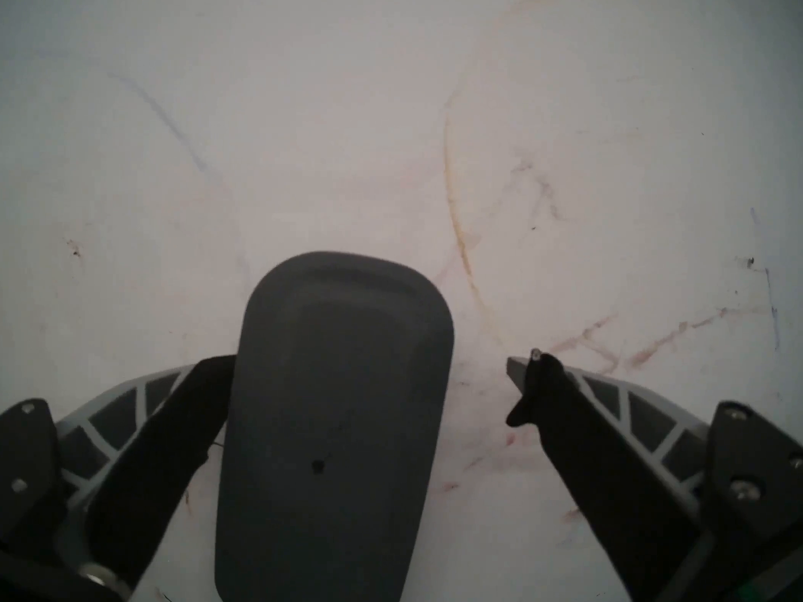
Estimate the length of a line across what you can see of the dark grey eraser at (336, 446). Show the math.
True size: about 5.8 cm
Endpoints: (226, 427), (432, 463)
Size in the image = sqrt((432 - 226)^2 + (463 - 427)^2) = 209 px
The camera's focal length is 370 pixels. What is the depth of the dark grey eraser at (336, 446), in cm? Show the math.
Distance = focal length * true size / size in the image = 370 * 5.8 / 209 = 10.3 cm
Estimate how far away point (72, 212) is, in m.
0.11
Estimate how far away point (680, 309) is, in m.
0.14
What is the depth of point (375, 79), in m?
0.12
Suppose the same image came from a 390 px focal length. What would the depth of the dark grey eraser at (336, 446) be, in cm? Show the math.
Distance = focal length * true size / size in the image = 390 * 5.8 / 209 = 10.8 cm
